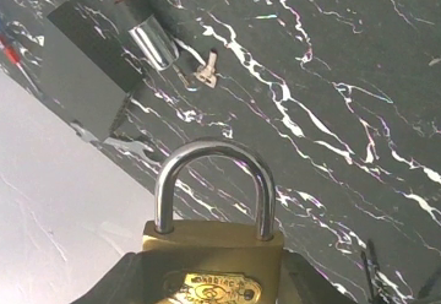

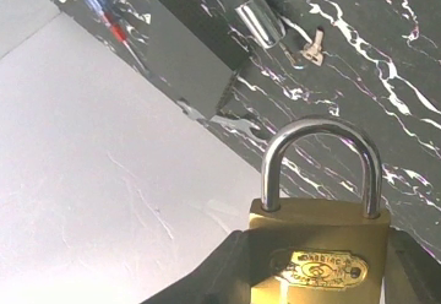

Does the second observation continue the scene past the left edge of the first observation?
yes
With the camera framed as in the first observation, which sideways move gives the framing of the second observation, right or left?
left
